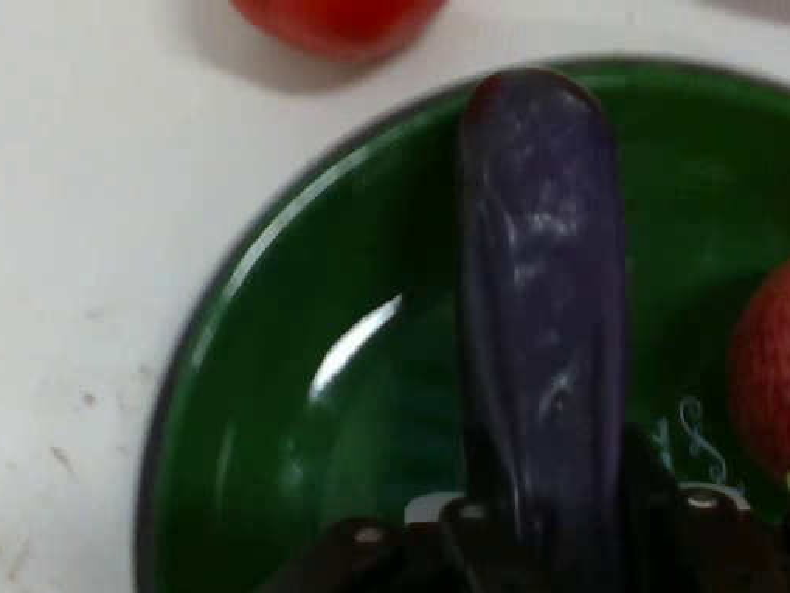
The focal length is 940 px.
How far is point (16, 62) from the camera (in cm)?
27.2
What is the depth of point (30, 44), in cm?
27.3
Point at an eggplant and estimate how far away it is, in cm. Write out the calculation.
Position in the image: (542, 311)
Edges: (460, 353), (627, 342)
Size in the image = sqrt((627 - 460)^2 + (353 - 342)^2) = 167 px
Physical size ≈ 3.2 cm
Distance = focal length * physical size / size in the image = 940 * 3.2 / 167 = 18.0 cm
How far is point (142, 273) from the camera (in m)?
0.254
